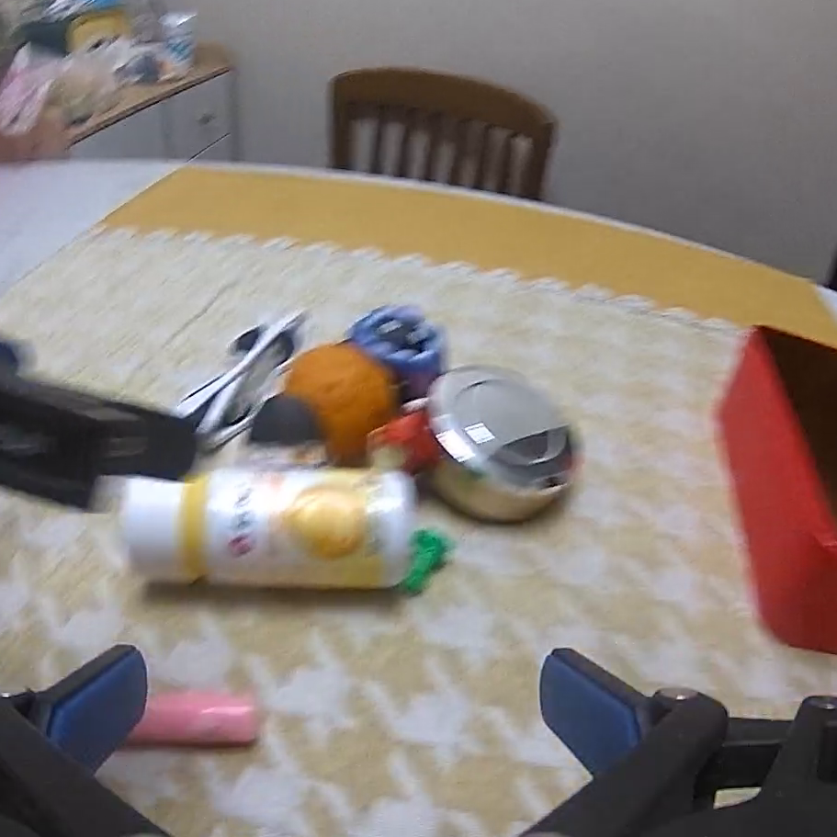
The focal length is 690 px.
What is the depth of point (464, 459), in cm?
28.1
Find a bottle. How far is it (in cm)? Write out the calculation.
Position in the image: (269, 530)
Endpoints: (117, 523), (416, 528)
Size in the image = sqrt((416 - 117)^2 + (528 - 523)^2) = 299 px
Real size: about 11.0 cm
Distance = focal length * real size / size in the image = 690 * 11.0 / 299 = 25.4 cm
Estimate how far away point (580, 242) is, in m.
0.543
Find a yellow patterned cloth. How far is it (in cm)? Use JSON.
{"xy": [453, 741], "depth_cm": 22.5}
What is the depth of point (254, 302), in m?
0.437
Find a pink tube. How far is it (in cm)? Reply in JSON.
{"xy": [196, 718], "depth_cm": 21.3}
